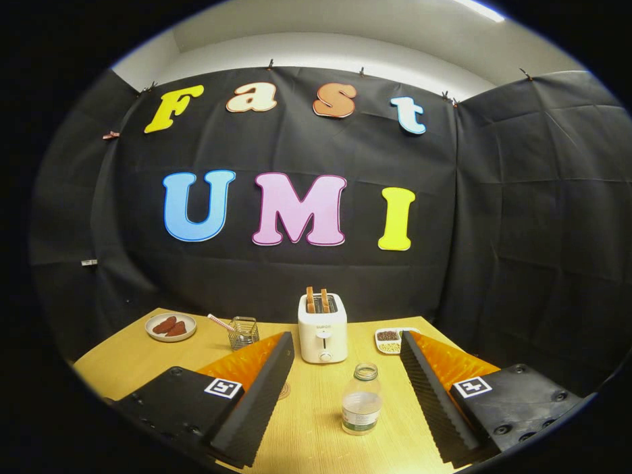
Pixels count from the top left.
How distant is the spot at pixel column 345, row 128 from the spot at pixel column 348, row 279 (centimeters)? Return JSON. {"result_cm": 75.5}
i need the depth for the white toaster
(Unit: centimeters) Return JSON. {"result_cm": 47.7}
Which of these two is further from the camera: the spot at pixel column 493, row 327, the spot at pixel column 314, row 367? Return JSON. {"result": "spot at pixel column 493, row 327"}
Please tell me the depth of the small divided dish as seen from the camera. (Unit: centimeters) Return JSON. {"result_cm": 57.9}
